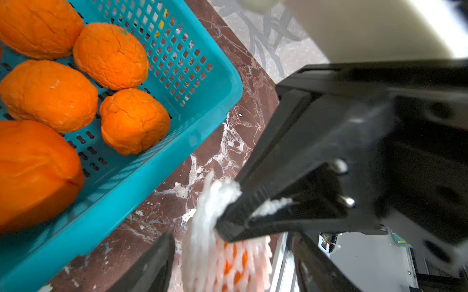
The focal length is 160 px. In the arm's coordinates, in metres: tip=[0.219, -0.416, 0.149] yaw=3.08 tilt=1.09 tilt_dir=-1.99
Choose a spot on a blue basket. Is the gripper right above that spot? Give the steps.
Blue basket: pixel (194, 82)
Where the gripper would land: (233, 237)
Error right in the image ≈ -0.018 m
Error up in the image ≈ 0.172 m
Image right, in the arm's axes = (cos(yaw), sin(yaw)) = (cos(3.08), sin(3.08)) = (-0.998, 0.062)
Image up, in the arm's axes = (-sin(yaw), cos(yaw)) = (-0.062, -0.998)
Move = error right · image right + error up · image up = -0.018 · (-0.998, 0.062) + 0.172 · (-0.062, -0.998) = (0.007, -0.173) m
Target = tip + move = (0.219, -0.416) + (0.007, -0.173) = (0.226, -0.589) m
Distance to move = √(0.007² + (-0.173)²) = 0.173 m
Lined up (within 0.02 m)? 0.173 ≥ 0.02, so no
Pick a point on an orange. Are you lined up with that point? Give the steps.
Orange: pixel (135, 120)
Where the gripper would land: (233, 237)
Error right in the image ≈ -0.067 m
Error up in the image ≈ 0.093 m
Image right, in the arm's axes = (cos(yaw), sin(yaw)) = (cos(3.08), sin(3.08)) = (-0.998, 0.062)
Image up, in the arm's axes = (-sin(yaw), cos(yaw)) = (-0.062, -0.998)
Move = error right · image right + error up · image up = -0.067 · (-0.998, 0.062) + 0.093 · (-0.062, -0.998) = (0.061, -0.097) m
Target = tip + move = (0.219, -0.416) + (0.061, -0.097) = (0.280, -0.513) m
Distance to move = √(0.061² + (-0.097)²) = 0.115 m
Lined up (within 0.02 m)? 0.115 ≥ 0.02, so no
